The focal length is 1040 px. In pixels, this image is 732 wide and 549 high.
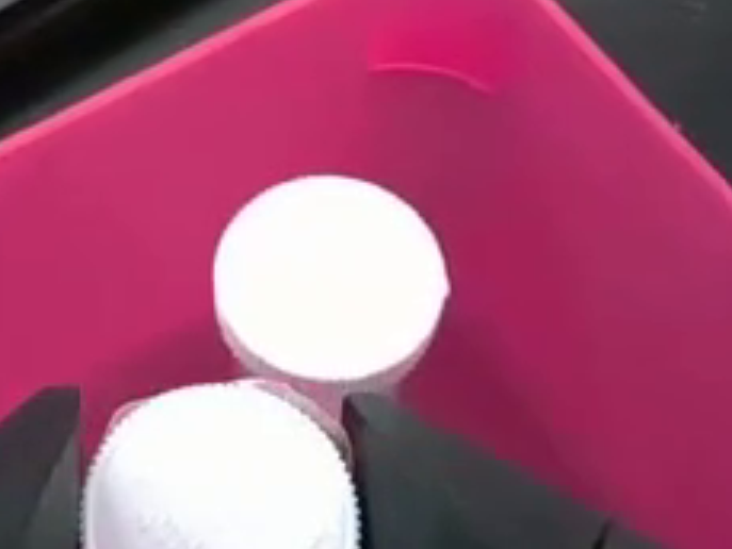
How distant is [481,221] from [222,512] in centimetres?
9.1

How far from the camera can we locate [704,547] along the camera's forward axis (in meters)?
0.165

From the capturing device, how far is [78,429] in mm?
93

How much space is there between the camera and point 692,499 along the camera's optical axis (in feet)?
0.529

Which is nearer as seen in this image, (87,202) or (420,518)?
(420,518)

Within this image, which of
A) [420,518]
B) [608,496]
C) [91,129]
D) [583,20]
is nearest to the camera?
[420,518]

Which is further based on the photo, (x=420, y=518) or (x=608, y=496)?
(x=608, y=496)

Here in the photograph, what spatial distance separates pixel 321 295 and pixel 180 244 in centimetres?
4.6

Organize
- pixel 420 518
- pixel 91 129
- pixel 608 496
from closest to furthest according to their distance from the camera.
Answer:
pixel 420 518, pixel 91 129, pixel 608 496

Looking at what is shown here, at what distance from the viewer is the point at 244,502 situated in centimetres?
9.3

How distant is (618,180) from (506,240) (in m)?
0.034

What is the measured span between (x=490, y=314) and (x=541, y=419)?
0.063ft

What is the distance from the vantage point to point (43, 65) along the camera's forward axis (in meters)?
0.208

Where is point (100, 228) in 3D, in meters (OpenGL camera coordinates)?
(-0.038, 0.007, -0.145)

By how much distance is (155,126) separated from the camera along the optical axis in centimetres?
13.6

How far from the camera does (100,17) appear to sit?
8.40 inches

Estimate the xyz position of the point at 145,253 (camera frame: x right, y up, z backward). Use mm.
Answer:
(-34, 3, -158)

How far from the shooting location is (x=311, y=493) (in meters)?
0.095

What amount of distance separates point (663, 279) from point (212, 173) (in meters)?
0.061

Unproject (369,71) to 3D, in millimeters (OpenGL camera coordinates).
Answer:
(0, 29, -150)

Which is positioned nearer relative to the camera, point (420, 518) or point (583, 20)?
point (420, 518)

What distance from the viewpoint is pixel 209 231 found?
0.537 ft

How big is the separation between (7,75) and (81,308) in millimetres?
72
